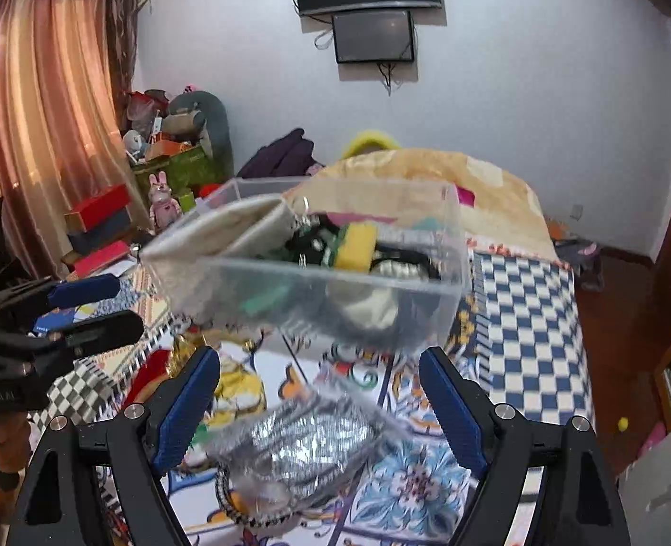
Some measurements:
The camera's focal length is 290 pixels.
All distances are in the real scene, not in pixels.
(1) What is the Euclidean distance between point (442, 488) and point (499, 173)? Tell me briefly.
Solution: Approximately 0.847 m.
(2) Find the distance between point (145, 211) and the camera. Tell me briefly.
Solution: About 1.542 m.
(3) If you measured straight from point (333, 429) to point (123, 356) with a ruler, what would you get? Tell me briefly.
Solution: That's roughly 0.218 m.
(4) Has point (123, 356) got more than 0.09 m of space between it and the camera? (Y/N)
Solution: Y
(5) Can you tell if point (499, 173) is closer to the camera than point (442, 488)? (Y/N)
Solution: N
